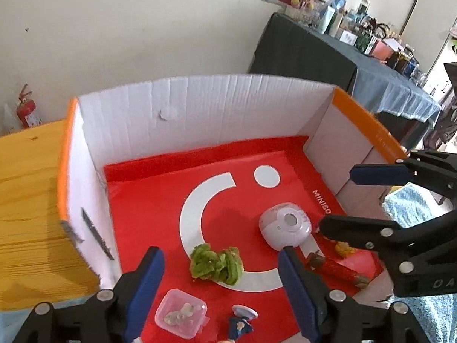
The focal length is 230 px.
Q: What is the true length of the green plush toy at (x=217, y=264), not its size in pixels?
[1] 4.3 cm
[2] 8.2 cm
[3] 2.2 cm
A: 1
Q: Pick the nearer of the cardboard box at (x=205, y=107) and the dark-haired figurine at (x=232, y=339).
[1] the cardboard box
[2] the dark-haired figurine
A: 2
Q: Give me the depth of the green plush toy at (x=217, y=264).
[1] 5.2 cm
[2] 9.4 cm
[3] 16.8 cm
[4] 2.9 cm
A: 3
